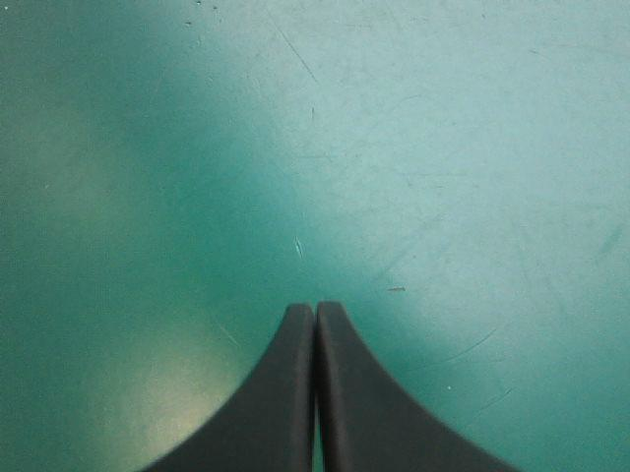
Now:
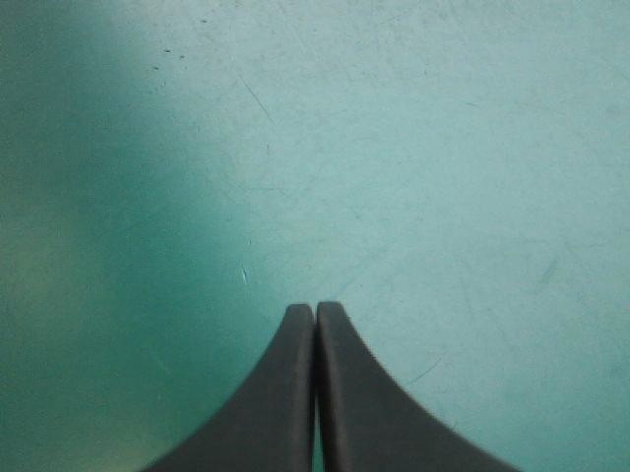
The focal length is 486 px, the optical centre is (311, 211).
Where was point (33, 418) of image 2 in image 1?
[113, 382]
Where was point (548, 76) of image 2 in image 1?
[625, 15]
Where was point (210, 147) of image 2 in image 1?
[253, 113]
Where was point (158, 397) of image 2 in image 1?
[225, 363]
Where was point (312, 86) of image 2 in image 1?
[357, 37]
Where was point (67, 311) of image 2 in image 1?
[131, 283]
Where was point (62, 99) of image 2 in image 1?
[96, 63]
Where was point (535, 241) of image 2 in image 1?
[600, 206]
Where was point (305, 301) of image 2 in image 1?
[359, 272]
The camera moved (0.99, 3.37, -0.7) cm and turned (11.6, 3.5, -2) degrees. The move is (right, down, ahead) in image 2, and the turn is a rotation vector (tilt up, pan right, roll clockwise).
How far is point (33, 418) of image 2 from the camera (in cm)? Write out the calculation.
In image 1: (113, 382)
Lens distortion: small
Without the rotation = (113, 382) rotated by (-11.6, -3.5, 2) degrees = (47, 501)
Shift in y = 501 - 418 = 83 px
Pixels from centre = 501 - 211 = 290 px
Depth = (focal length * move down - pixels from centre * move ahead) / shift = (486 * 3.37 - 290 * (-0.7)) / 83 = (1637.82 - (-203)) / 83 = 1840.82 / 83 = 22.2 cm
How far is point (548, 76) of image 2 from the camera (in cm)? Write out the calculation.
In image 1: (625, 15)
Lens distortion: small
Without the rotation = (625, 15) rotated by (-11.6, -3.5, 2) degrees = (573, 136)
Shift in y = 136 - 76 = 60 px
Pixels from centre = 136 - 211 = -75 px
Depth = (focal length * move down - pixels from centre * move ahead) / shift = (486 * 3.37 - (-75) * (-0.7)) / 60 = (1637.82 - 52.5) / 60 = 1585.32 / 60 = 26.4 cm
